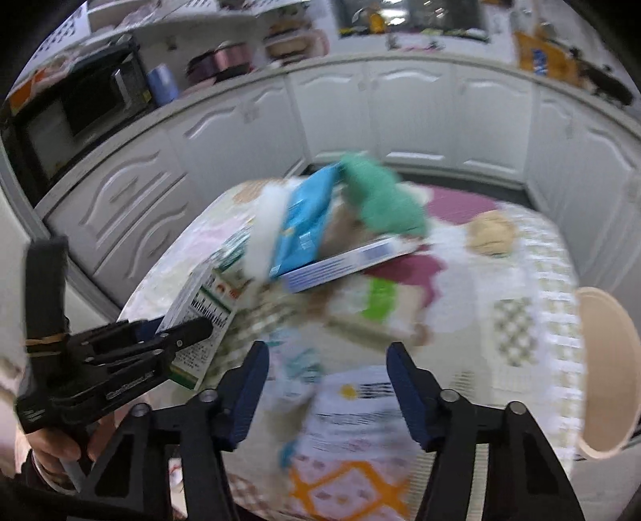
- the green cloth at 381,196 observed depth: 227 millimetres
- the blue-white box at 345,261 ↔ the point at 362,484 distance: 168 millimetres
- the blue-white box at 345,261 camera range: 208 millimetres
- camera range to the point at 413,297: 193 millimetres
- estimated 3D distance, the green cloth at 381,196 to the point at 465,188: 1264 millimetres
